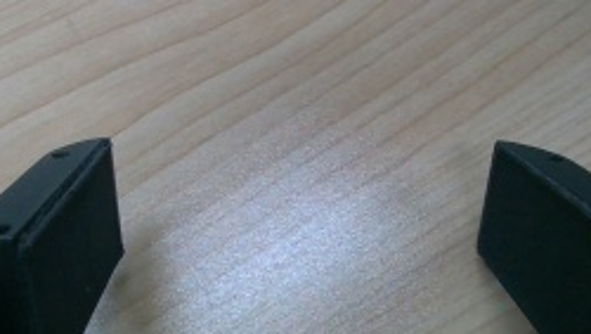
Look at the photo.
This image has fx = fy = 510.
1. How far do you reckon the point at (27, 22) is from the point at (251, 60)? Report lengths in centimetres.
6
2. I need the actual distance from the point at (154, 131) to the point at (86, 74), not the on-screen one. Report lengths in centimetres.
3
3. What depth would a depth sensor at the camera report for the point at (471, 91)? Report lengths in centimetres.
13
